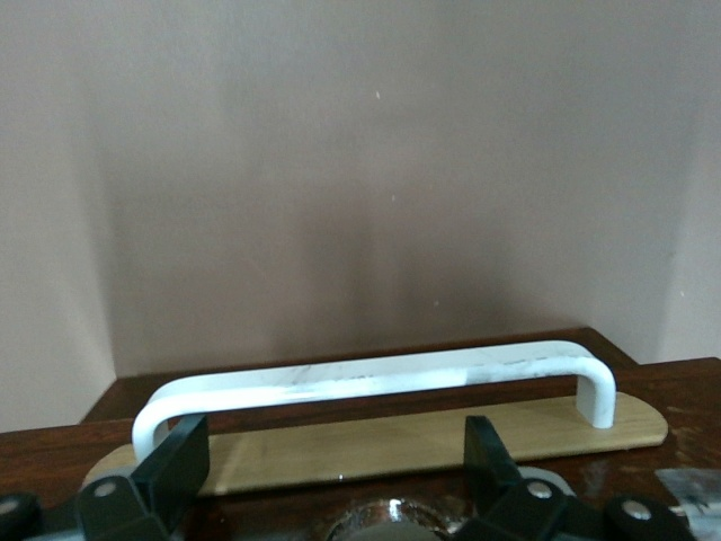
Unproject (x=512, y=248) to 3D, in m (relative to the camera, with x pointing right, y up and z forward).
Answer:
(0.100, 0.018, 0.295)

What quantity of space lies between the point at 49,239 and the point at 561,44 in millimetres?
330

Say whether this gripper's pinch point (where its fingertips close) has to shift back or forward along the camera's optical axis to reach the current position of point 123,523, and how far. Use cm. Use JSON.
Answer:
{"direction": "back", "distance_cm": 7.7}

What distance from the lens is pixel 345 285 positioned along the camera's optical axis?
0.295 metres

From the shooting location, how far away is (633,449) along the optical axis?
160 millimetres

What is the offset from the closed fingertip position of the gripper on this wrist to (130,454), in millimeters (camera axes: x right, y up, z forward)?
(-79, -6, 0)

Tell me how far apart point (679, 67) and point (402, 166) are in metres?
0.176

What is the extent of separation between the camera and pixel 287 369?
0.489ft

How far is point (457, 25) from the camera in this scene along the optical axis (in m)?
0.244

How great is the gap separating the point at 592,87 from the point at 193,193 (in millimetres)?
250

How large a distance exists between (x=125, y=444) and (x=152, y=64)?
0.644ft

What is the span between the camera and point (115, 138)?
251 mm

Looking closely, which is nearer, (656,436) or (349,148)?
(656,436)

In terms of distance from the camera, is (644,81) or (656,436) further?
(644,81)

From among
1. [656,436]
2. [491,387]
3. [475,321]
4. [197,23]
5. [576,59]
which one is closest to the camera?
[656,436]

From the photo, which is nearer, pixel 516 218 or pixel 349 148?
pixel 349 148

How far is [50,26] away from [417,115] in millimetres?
203

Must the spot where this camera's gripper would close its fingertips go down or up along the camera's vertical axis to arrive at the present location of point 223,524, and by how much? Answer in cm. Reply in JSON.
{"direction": "down", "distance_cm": 1.9}

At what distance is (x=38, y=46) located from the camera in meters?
0.232

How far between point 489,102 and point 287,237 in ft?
0.487

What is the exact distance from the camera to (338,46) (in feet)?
0.798

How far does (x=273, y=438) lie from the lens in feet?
0.548

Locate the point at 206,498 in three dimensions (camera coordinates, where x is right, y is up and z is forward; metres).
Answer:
(-0.055, -0.077, 0.150)

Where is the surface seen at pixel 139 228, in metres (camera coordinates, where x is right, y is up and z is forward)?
(-0.140, 0.029, 0.270)

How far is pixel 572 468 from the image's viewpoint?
0.154m

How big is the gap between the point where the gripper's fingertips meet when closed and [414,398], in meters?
0.043

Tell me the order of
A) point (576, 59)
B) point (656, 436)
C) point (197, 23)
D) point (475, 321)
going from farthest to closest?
point (475, 321), point (576, 59), point (197, 23), point (656, 436)
